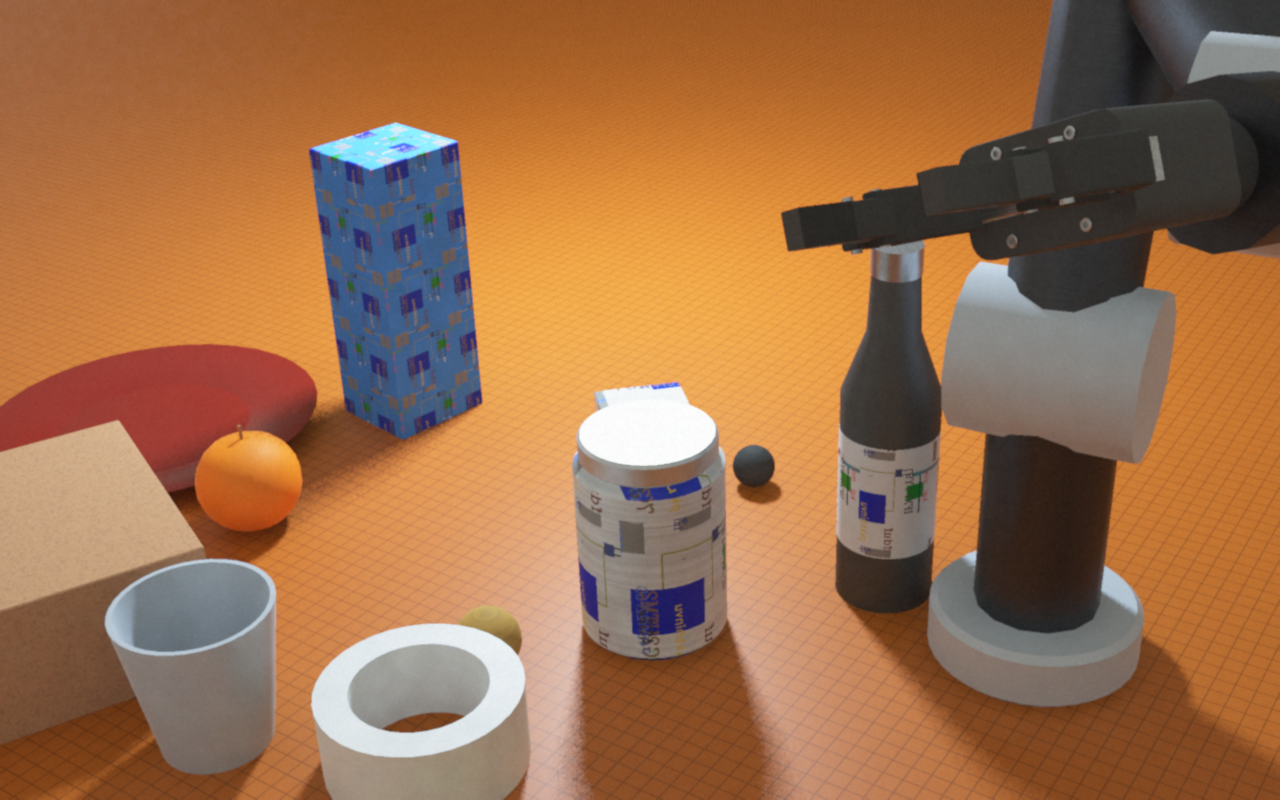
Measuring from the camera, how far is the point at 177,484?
1087mm

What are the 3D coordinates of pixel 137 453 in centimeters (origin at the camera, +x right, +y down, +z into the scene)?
(-32.2, 3.4, 98.2)

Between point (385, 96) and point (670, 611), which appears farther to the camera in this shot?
point (385, 96)

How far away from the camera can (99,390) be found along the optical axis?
1.240m

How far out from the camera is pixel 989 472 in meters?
0.844

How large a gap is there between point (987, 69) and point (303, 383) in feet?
3.745

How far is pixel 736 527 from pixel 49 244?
2.893 feet

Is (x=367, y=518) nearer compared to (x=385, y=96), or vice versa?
(x=367, y=518)

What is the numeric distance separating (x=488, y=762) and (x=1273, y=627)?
18.72 inches

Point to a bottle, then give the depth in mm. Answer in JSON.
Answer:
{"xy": [889, 446], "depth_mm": 888}

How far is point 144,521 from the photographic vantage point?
2.978 ft

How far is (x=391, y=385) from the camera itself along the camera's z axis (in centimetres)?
114.5

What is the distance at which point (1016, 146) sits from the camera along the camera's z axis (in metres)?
0.557

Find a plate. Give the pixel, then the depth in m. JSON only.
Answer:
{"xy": [167, 402], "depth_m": 1.224}

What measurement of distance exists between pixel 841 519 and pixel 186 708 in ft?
1.291

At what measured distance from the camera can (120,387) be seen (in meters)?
1.246

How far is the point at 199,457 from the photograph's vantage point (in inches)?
44.94

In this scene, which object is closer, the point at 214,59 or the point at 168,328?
the point at 168,328

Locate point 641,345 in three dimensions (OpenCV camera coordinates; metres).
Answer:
(0.001, -0.046, 1.295)
